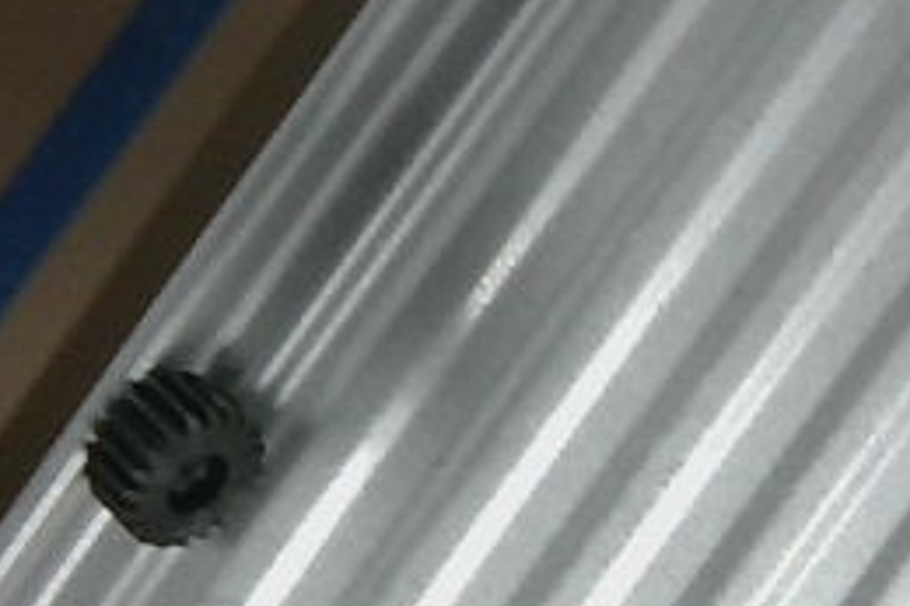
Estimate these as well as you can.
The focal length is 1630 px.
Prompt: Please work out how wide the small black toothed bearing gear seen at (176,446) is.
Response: 0.022 metres

